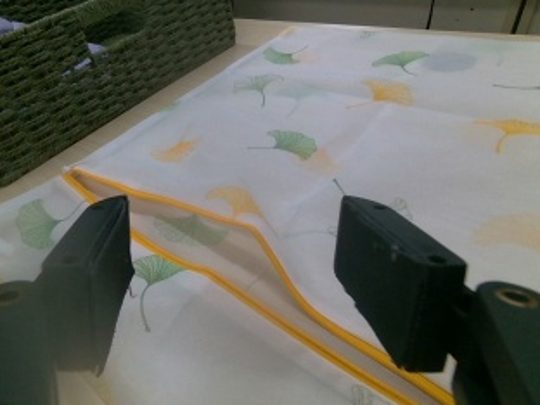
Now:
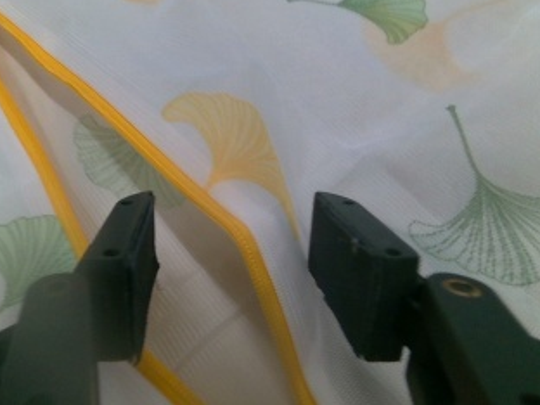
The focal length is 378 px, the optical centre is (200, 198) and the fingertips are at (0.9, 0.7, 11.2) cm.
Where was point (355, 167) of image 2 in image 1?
[298, 214]
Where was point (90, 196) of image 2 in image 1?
[171, 247]
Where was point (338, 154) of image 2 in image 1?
[287, 208]
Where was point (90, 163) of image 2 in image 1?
[167, 234]
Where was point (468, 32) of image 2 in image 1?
[337, 150]
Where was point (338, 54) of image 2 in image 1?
[277, 170]
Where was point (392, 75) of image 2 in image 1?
[305, 174]
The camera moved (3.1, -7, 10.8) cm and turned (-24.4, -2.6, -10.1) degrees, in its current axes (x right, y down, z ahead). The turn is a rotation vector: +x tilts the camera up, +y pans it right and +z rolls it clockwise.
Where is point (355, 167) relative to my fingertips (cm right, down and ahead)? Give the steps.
Match in image 1: (298, 214)
Lens distortion: small
Corrected for the turn = (298, 214) rotated by (24.4, 2.6, 10.1) degrees = (334, 66)
Shift in y = 66 − 167 = -101 px
Pixels from centre = 66 − 198 = -132 px
Depth = (focal length × move down − pixels from centre × move ahead) ÷ shift = (378 × (-7) − (-132) × 10.8) ÷ (-101) = (-2646 − (-1425.6)) ÷ (-101) = -1220.4 ÷ (-101) = 12.1 cm
Right of the camera = (x − centre x) × depth ÷ focal length = (355 − 200) × 12.1 ÷ 378 = 5.0 cm
Down from the camera = (y − centre y) × depth ÷ focal length = (167 − 198) × 12.1 ÷ 378 = -1.0 cm
Offset = (right, down, depth) − fingertips = (5.0, -1.0, 12.1) − (0.9, 0.7, 11.2) = (4.1, -1.7, 0.9) cm
Between the fingers? maybe
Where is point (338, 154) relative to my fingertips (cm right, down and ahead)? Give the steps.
Match in image 1: (287, 208)
Lens distortion: small
Corrected for the turn = (287, 208) rotated by (24.4, 2.6, 10.1) degrees = (325, 57)
Shift in y = 57 − 154 = -97 px
Pixels from centre = 57 − 198 = -141 px
Depth = (focal length × move down − pixels from centre × move ahead) ÷ shift = (378 × (-7) − (-141) × 10.8) ÷ (-97) = (-2646 − (-1522.8)) ÷ (-97) = -1123.2 ÷ (-97) = 11.6 cm
Right of the camera = (x − centre x) × depth ÷ focal length = (338 − 200) × 11.6 ÷ 378 = 4.2 cm
Down from the camera = (y − centre y) × depth ÷ focal length = (154 − 198) × 11.6 ÷ 378 = -1.4 cm
Offset = (right, down, depth) − fingertips = (4.2, -1.4, 11.6) − (0.9, 0.7, 11.2) = (3.3, -2.1, 0.4) cm
Between the fingers? no
